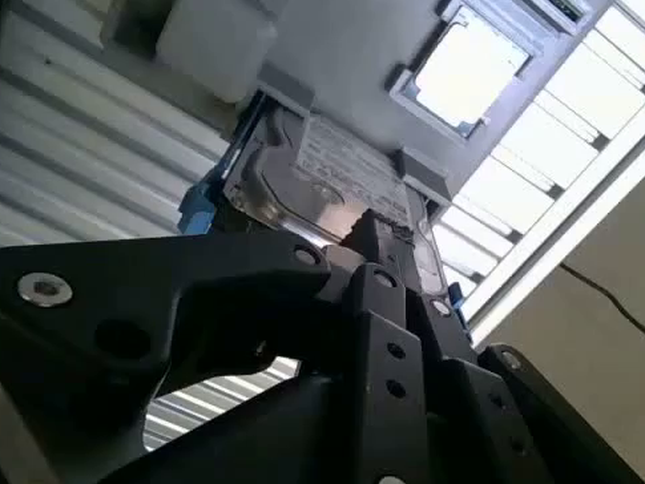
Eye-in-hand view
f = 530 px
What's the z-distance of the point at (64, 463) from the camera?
I'd say 6.7cm.
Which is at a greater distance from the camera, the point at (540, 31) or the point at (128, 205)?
It would be the point at (128, 205).
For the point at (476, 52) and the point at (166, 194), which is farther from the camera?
The point at (166, 194) is farther.
